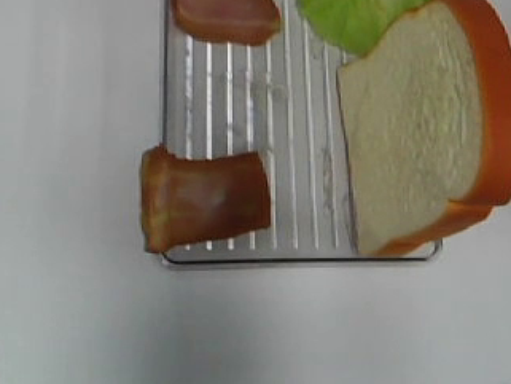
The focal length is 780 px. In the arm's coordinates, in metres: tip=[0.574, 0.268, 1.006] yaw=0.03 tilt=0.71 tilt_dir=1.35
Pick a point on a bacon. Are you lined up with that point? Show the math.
Bacon: at (225, 3)
Where the gripper would land, going straight down: (159, 342)
Error right in the image ≈ 0.024 m
Error up in the image ≈ 0.181 m
Image right, in the arm's axes = (cos(yaw), sin(yaw)) = (cos(0.03), sin(0.03)) = (1.000, 0.030)
Image up, in the arm's axes = (-sin(yaw), cos(yaw)) = (-0.030, 1.000)
Move = error right · image right + error up · image up = 0.024 · (1.000, 0.030) + 0.181 · (-0.030, 1.000) = (0.019, 0.182) m
New position = tip + move = (0.574, 0.268) + (0.019, 0.182) = (0.593, 0.450) m
Length of the move = √(0.019² + 0.182²) = 0.183 m
Lined up (within 0.02 m)? 0.183 ≥ 0.02, so no
